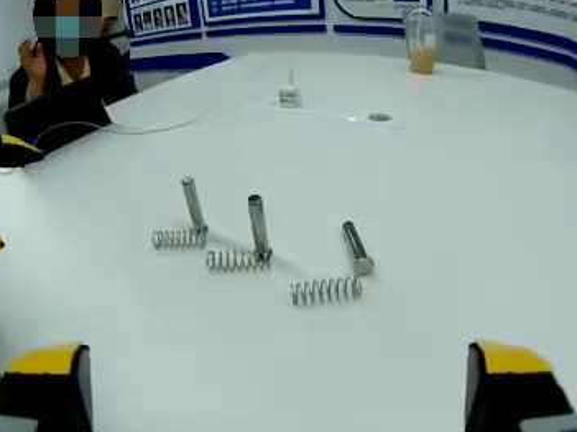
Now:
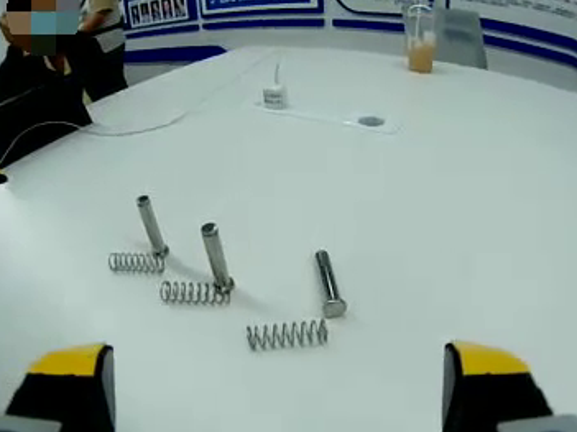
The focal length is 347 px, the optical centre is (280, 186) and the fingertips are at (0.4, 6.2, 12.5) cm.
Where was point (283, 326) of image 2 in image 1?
[322, 282]
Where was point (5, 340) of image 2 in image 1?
[40, 318]
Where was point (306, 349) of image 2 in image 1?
[342, 304]
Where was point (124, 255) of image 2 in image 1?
[167, 232]
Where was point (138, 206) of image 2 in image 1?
[183, 187]
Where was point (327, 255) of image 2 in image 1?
[353, 225]
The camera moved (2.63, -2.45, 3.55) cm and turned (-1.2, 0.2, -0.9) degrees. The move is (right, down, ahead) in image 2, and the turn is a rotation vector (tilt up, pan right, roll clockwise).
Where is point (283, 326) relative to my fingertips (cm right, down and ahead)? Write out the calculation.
Match in image 1: (322, 282)
Lens distortion: too large to triangulate
Depth: about 21.3 cm
Right of the camera: about 0.2 cm
Down from the camera: about 9.1 cm
From the fingertips = (right, down, depth) - fingertips = (0.2, 9.1, 21.3) - (0.4, 6.2, 12.5) = (-0.2, 2.9, 8.8) cm
Is that point where the fingertips would close? no
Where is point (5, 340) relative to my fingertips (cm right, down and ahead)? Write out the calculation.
Match in image 1: (40, 318)
Lens distortion: too large to triangulate
Depth: about 19.8 cm
Right of the camera: about -22.8 cm
Down from the camera: about 12.9 cm
From the fingertips = (right, down, depth) - fingertips = (-22.8, 12.9, 19.8) - (0.4, 6.2, 12.5) = (-23.2, 6.7, 7.3) cm
Is that point where the fingertips would close? no
